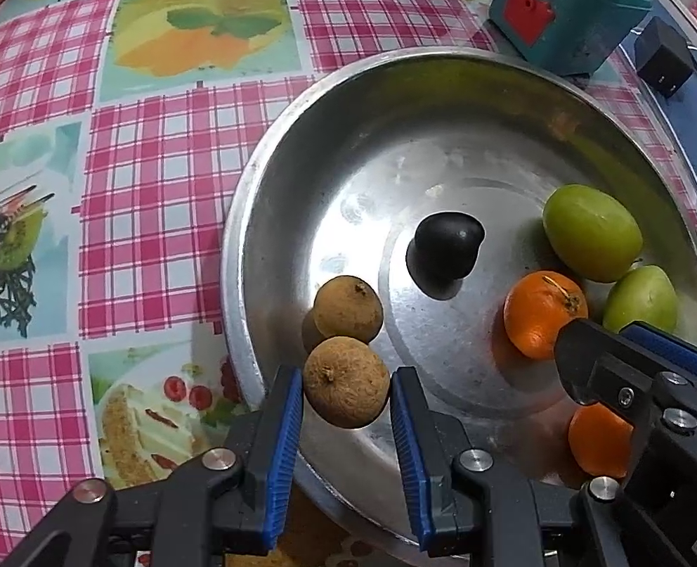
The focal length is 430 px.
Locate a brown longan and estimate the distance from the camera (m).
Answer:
(347, 383), 0.115 m

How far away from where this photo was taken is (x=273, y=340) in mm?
146

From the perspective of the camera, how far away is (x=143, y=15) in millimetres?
212

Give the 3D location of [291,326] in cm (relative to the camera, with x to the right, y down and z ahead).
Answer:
(-2.1, 1.6, 15.9)

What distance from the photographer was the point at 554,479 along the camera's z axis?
0.16 m

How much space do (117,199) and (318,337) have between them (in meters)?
0.11

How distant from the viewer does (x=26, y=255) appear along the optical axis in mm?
161

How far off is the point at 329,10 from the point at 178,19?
3.75 inches

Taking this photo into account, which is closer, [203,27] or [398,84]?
[398,84]

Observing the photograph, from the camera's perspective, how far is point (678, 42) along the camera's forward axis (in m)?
0.24

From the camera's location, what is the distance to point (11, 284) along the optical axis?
0.16 metres

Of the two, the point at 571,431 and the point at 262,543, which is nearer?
the point at 262,543

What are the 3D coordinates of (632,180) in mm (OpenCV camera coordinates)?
(157, -55, 196)

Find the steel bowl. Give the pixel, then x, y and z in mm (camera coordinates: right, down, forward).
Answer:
[263,162], at (-32, -45, 154)

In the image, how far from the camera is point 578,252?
0.17 m

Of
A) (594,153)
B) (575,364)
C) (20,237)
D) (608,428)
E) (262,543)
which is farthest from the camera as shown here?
(594,153)

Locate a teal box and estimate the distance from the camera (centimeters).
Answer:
(572, 1), 18.0 centimeters

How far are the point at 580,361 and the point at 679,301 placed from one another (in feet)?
0.41

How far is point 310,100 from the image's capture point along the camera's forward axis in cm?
16.5

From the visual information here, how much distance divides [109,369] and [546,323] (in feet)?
0.57
